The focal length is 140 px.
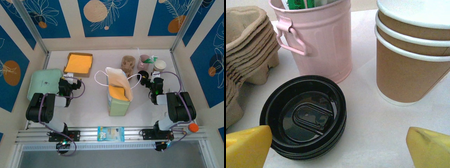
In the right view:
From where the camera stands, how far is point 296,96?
0.566 feet

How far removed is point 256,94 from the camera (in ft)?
0.710

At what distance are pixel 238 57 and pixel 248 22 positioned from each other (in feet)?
0.263

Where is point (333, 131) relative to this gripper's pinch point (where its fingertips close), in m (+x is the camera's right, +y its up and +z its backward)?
(-0.005, -0.010, -0.032)

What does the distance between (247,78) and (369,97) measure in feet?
0.591

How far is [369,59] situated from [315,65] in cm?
11.0

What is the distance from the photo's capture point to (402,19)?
95 mm

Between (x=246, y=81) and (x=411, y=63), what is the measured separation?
0.230m

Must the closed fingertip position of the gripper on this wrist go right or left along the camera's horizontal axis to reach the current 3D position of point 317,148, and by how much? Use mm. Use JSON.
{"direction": "left", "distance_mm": 19}

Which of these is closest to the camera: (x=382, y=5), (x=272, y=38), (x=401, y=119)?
(x=382, y=5)

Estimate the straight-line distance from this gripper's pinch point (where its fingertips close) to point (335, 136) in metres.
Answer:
0.037

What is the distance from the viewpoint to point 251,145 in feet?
0.244

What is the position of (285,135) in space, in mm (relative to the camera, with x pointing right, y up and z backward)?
(-54, -54, -143)

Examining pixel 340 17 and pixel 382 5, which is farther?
pixel 340 17

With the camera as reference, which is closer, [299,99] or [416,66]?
[416,66]

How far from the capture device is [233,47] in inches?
6.12

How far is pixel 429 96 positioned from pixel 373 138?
99 millimetres

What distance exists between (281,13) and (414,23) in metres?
0.117

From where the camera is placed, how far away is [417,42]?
9.8 centimetres

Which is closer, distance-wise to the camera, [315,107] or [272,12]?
[315,107]

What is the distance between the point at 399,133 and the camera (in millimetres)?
157

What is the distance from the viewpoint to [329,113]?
0.509 ft

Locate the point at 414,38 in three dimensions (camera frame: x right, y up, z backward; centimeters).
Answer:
(5.5, 3.3, -9.8)

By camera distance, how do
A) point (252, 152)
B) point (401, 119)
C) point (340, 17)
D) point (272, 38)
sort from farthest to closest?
point (272, 38)
point (401, 119)
point (340, 17)
point (252, 152)

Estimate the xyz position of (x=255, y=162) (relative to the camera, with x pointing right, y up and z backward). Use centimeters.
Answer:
(-4.7, -4.4, -7.7)

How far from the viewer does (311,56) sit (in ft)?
0.539

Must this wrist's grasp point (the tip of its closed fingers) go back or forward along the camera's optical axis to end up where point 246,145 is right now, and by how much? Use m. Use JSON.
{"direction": "back", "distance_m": 0.024}
